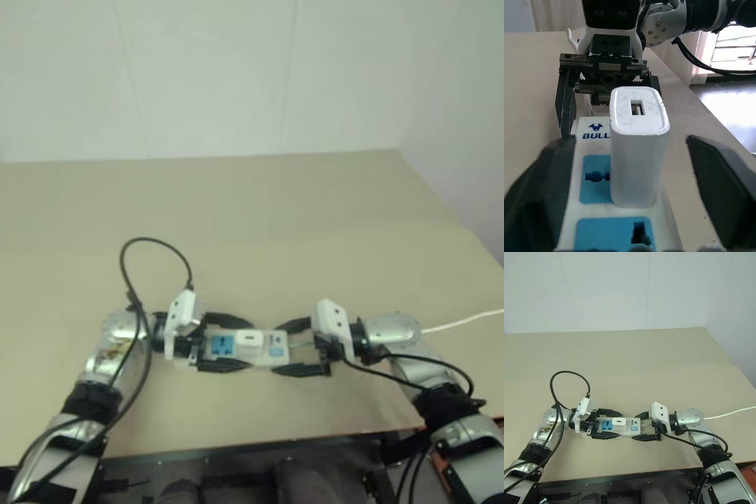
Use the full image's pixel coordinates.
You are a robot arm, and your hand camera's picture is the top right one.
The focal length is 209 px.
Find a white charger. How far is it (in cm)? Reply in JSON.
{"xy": [637, 146], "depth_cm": 8.1}
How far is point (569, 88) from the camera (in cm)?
17.3
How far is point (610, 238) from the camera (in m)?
0.088
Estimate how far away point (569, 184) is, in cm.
8.9
